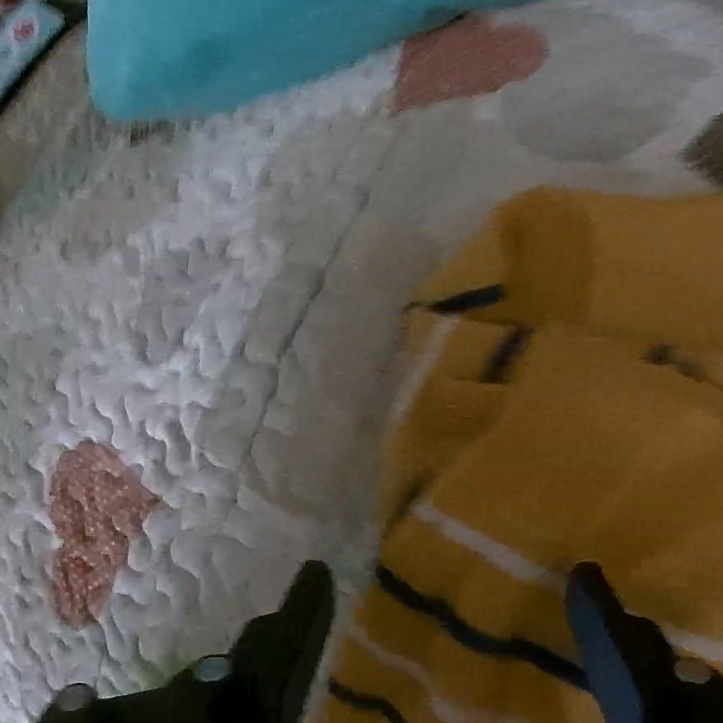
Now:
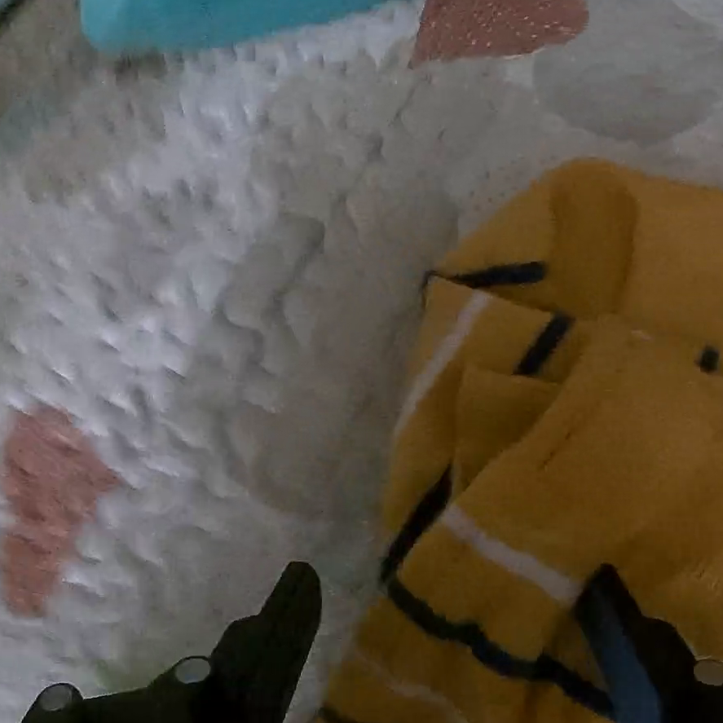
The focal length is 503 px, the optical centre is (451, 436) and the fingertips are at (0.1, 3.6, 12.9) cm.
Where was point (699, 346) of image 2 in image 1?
[655, 344]
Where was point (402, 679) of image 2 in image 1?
[404, 666]
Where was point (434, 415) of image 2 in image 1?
[418, 425]
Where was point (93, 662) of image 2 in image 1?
[137, 662]
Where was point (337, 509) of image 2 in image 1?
[347, 513]
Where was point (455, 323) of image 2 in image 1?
[428, 345]
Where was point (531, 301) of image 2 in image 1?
[495, 319]
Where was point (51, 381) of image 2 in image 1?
[96, 421]
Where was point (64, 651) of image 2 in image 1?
[111, 655]
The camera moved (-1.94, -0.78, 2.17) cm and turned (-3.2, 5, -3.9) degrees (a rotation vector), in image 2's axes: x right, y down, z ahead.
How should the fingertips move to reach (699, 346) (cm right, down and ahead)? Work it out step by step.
In image 1: (655, 344)
Lens distortion: too large to triangulate
Estimated depth ≈ 13.8 cm
Right of the camera ≈ 7.6 cm
Down from the camera ≈ -2.7 cm
Offset = (right, down, depth) - fingertips = (7.6, -2.7, 13.8) - (0.1, 3.6, 12.9) = (7.5, -6.3, 0.9) cm
If I closed now, would that point be between the fingertips? no
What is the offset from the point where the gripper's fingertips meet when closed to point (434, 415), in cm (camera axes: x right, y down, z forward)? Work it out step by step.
In image 1: (418, 425)
Lens distortion: small
Without the rotation = (418, 425) rotated by (3.2, -5, 3.9) degrees = (375, 393)
Parallax in x = 375 - 434 = -59 px
Pixels from centre = 375 - 451 = -76 px
Depth = (focal length * move right - pixels from centre * move ahead) / parallax = (503 * (-1.94) - (-76) * 2.17) / (-59) = (-975.82 - (-164.92)) / (-59) = -810.9 / (-59) = 13.7 cm
Right of the camera = (x - centre x) * depth / focal length = (434 - 451) * 13.7 / 503 = -0.5 cm
Down from the camera = (y - centre y) * depth / focal length = (415 - 436) * 13.7 / 503 = -0.6 cm
Offset = (right, down, depth) - fingertips = (-0.5, -0.6, 13.7) - (0.1, 3.6, 12.9) = (-0.6, -4.2, 0.8) cm
If I closed now, would that point be between the fingertips? no
